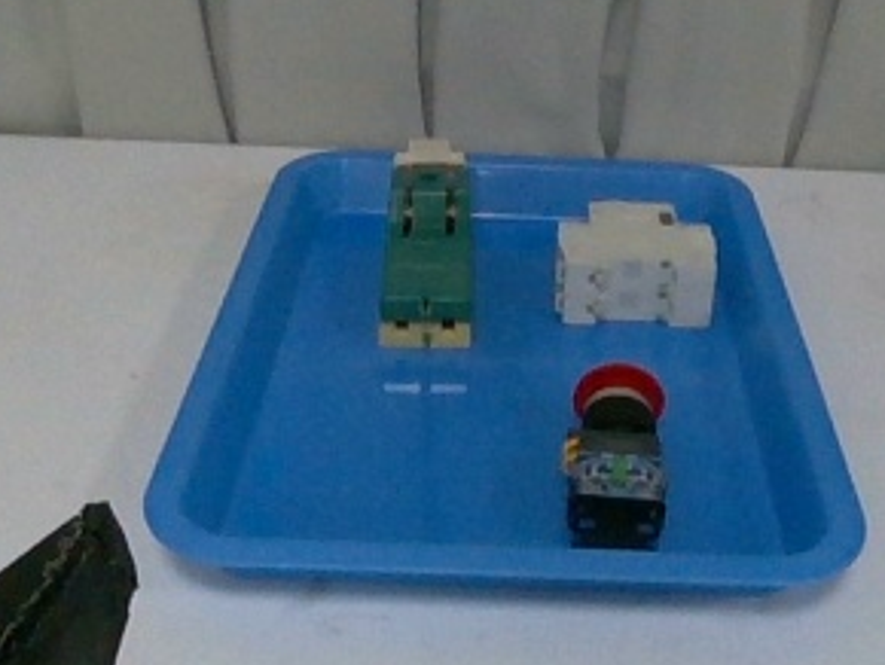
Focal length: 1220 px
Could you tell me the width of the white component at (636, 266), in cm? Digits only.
7.7
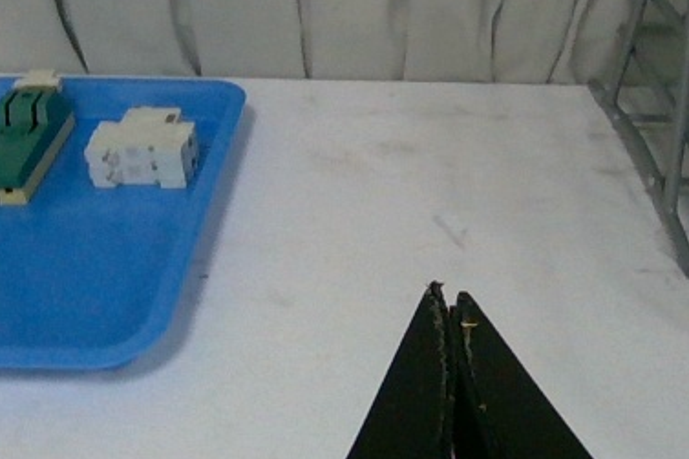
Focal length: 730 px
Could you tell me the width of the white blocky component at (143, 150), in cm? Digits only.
8.1
